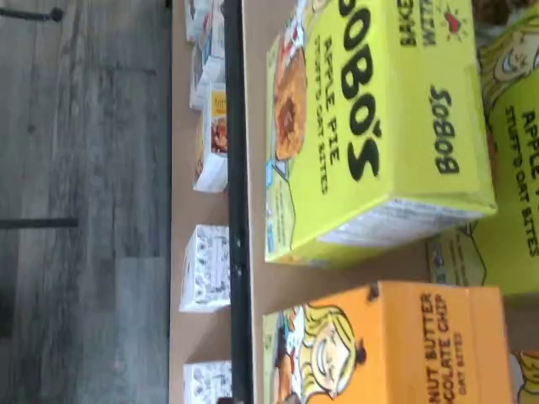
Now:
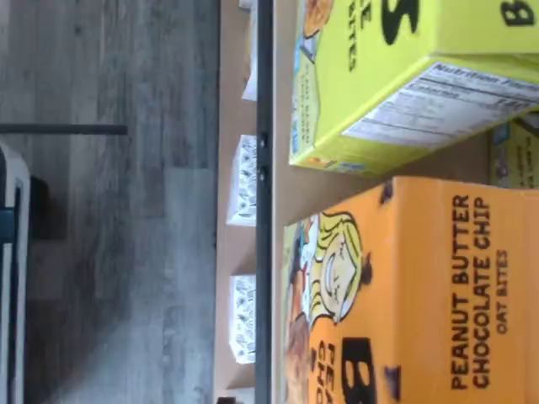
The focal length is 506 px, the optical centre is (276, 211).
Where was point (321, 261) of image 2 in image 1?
[311, 346]
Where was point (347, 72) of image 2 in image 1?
[320, 194]
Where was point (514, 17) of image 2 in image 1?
[445, 167]
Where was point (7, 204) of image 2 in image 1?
out of view
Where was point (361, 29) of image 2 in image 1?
[331, 164]
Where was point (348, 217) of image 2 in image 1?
[336, 310]
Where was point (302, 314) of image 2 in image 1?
[293, 394]
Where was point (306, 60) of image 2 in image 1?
[279, 177]
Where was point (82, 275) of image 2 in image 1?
[28, 373]
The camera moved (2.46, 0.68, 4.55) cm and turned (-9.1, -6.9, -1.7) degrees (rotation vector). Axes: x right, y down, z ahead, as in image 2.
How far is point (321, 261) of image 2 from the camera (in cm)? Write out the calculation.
In image 1: (311, 346)
Lens distortion: small
Corrected for the turn = (311, 346) rotated by (9.1, 6.9, 1.7) degrees = (368, 266)
Disparity in x = 368 - 321 = 47 px
Pixels from centre = 368 - 276 = 92 px
Depth = (focal length × move right - pixels from centre × move ahead) / disparity = (506 × 2.46 - 92 × 4.55) / 47 = (1244.76 - 418.6) / 47 = 826.16 / 47 = 17.6 cm
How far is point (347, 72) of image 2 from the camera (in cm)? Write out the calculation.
In image 1: (320, 194)
Lens distortion: small
Corrected for the turn = (320, 194) rotated by (9.1, 6.9, 1.7) degrees = (386, 114)
Disparity in y = 114 - 72 = 42 px
Pixels from centre = 114 - 211 = -97 px
Depth = (focal length × move down - pixels from centre × move ahead) / disparity = (506 × 0.68 - (-97) × 4.55) / 42 = (344.08 - (-441.35)) / 42 = 785.43 / 42 = 18.7 cm
